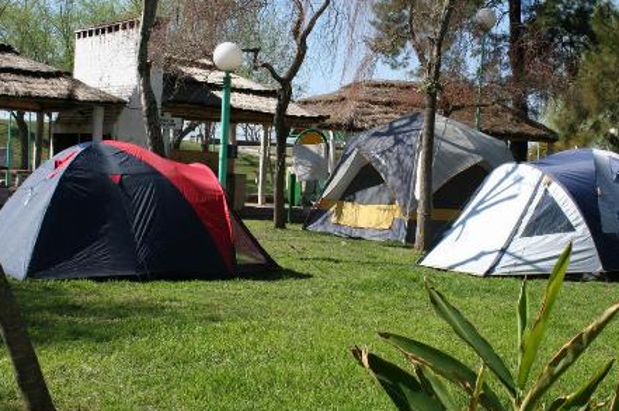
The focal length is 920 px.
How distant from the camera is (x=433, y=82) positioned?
13.5 m

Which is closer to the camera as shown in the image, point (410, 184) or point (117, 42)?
point (410, 184)

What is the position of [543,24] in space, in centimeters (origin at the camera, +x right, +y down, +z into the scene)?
(651, -503, 2526)

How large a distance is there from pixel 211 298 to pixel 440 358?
580cm

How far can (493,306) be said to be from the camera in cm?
855

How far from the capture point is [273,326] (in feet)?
23.4

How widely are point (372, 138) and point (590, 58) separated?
1046 cm

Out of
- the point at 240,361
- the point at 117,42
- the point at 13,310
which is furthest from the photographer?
the point at 117,42

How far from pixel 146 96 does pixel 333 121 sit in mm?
8930

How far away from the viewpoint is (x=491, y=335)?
7.04 m

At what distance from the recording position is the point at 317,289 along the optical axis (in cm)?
921

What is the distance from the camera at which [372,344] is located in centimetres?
657

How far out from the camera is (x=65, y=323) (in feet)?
23.1

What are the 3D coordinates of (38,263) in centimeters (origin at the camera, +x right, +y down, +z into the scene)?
(-263, 56, 912)

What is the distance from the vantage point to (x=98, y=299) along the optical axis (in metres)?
8.15

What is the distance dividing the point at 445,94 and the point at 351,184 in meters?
5.47

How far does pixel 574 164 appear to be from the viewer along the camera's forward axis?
11.7m

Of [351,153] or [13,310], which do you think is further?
[351,153]

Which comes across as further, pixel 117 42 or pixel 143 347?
pixel 117 42

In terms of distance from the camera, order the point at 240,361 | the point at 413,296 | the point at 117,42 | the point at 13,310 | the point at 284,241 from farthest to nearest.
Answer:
the point at 117,42 → the point at 284,241 → the point at 413,296 → the point at 240,361 → the point at 13,310

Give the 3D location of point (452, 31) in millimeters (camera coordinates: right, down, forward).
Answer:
(3178, -3865, 20301)

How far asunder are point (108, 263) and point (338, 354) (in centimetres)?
383

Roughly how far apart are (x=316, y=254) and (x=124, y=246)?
3881mm
